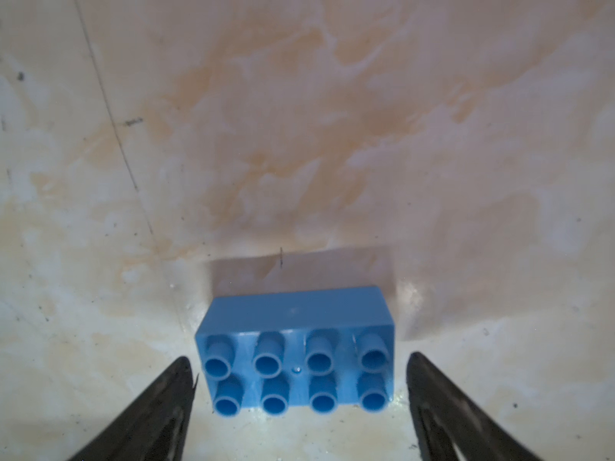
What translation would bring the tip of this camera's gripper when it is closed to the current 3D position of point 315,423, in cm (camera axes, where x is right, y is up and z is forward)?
(0.6, -3.8, 2.9)

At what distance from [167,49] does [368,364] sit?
10.6 cm

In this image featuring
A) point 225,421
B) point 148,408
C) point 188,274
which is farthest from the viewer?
point 225,421

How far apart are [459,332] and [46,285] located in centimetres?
16.6

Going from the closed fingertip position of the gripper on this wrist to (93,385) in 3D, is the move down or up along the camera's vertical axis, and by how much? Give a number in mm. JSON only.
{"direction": "down", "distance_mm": 20}

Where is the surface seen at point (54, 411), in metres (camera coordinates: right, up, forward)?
(-0.125, -0.083, 0.125)

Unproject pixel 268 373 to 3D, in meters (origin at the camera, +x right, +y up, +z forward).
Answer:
(-0.012, -0.041, 0.081)

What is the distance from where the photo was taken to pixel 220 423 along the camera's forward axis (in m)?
0.126

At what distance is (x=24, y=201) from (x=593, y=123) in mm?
188

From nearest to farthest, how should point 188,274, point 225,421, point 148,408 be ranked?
point 148,408
point 188,274
point 225,421

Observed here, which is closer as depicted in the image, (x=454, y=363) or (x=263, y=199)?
(x=263, y=199)

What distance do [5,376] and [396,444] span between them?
7.37 inches

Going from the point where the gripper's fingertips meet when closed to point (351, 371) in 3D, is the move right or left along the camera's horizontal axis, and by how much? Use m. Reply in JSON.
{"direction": "right", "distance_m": 0.017}

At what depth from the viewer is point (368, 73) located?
0.074 meters

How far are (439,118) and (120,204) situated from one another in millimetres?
109

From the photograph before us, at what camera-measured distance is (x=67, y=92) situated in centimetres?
7.6

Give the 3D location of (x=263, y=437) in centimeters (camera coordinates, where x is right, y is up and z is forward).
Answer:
(-2.2, -9.5, 12.9)

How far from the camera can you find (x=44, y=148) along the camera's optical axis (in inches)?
3.23

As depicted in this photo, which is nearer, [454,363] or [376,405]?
[376,405]

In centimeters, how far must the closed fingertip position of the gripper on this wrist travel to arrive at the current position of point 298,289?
2.7

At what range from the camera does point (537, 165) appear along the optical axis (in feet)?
0.274

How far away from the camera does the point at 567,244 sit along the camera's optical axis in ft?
0.305

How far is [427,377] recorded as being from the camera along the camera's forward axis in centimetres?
8.4

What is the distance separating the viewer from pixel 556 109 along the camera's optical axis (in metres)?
0.078

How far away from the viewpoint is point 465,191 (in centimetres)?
8.7

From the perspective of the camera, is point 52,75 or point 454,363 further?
point 454,363

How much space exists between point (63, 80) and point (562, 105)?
0.150m
